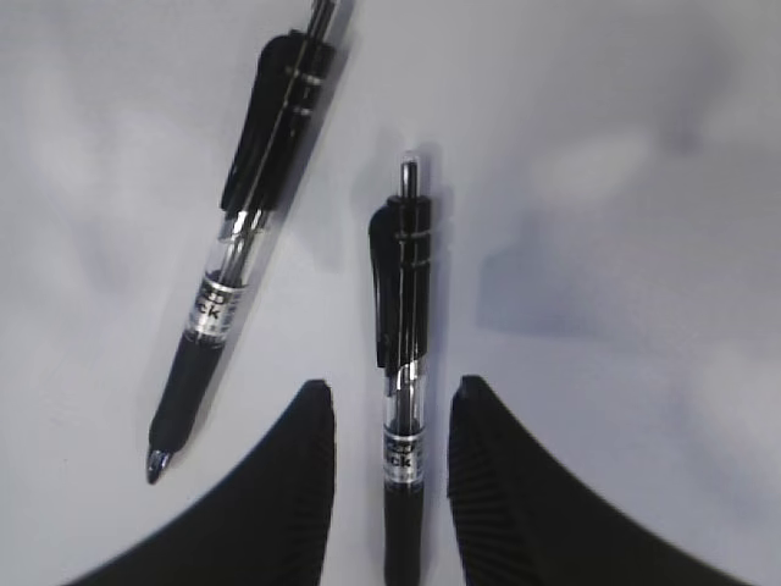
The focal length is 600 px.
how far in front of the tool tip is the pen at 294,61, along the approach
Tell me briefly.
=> Looks like 0.048 meters.
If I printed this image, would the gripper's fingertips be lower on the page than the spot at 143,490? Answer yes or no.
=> No.
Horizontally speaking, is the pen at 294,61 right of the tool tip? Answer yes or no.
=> no
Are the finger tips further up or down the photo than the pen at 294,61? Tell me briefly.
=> The finger tips are further down in the photo.
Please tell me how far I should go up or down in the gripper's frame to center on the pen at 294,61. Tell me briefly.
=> Around 0.060 meters up, I think.
